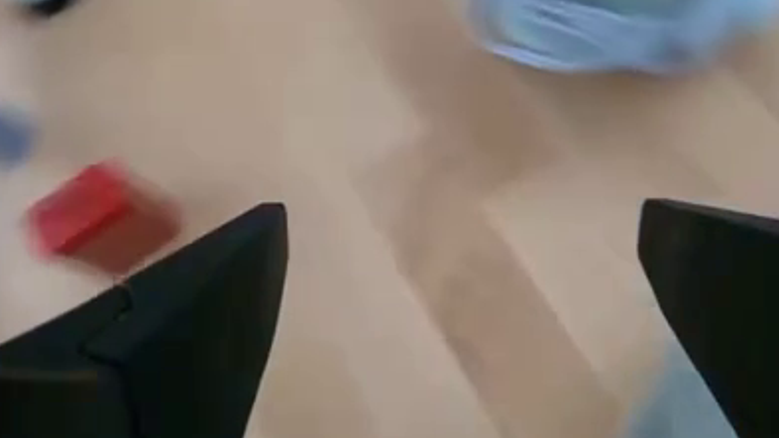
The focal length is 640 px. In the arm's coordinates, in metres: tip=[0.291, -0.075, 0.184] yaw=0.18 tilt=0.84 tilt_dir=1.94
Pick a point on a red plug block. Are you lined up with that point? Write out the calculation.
Red plug block: at (104, 222)
Going straight down, the gripper lands at: (524, 362)
Offset right in the image ≈ -0.183 m
Offset up in the image ≈ 0.056 m
Image right, in the arm's axes = (cos(yaw), sin(yaw)) = (cos(0.18), sin(0.18)) = (0.984, 0.179)
Image up, in the arm's axes = (-sin(yaw), cos(yaw)) = (-0.179, 0.984)
Move = offset right × image right + offset up × image up = -0.183 × (0.984, 0.179) + 0.056 × (-0.179, 0.984) = (-0.190, 0.022) m
Goal = tip + move = (0.291, -0.075) + (-0.190, 0.022) = (0.101, -0.053) m
Distance to move = √((-0.190)² + 0.022²) = 0.191 m
Lined up (within 0.02 m)? 0.191 ≥ 0.02, so no
